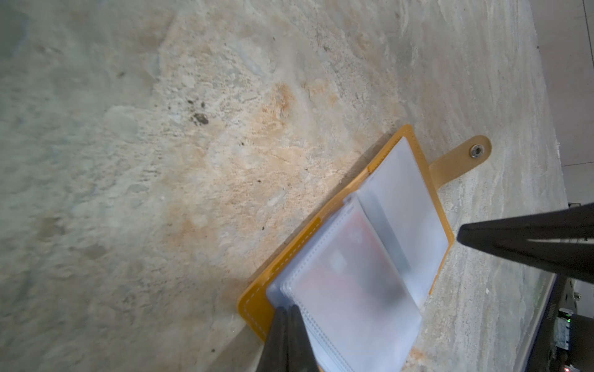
The red credit card located at <362, 231> is at a depth of 11.6 centimetres.
The spot at pixel <48, 109> and the spot at pixel <253, 298> sit about 9.8 centimetres from each other.
In this image, the depth of the spot at pixel <41, 258> is roughly 6.5 centimetres.
The estimated depth of the spot at pixel <253, 298> from the camera is 9.4 centimetres.
The spot at pixel <159, 57> lies at roughly 8.4 centimetres from the camera.
Measured from the camera, the spot at pixel <85, 46> is 7.4 centimetres away.
Taking depth into account, the spot at pixel <41, 258> and the spot at pixel <512, 81> are 48.0 centimetres apart.
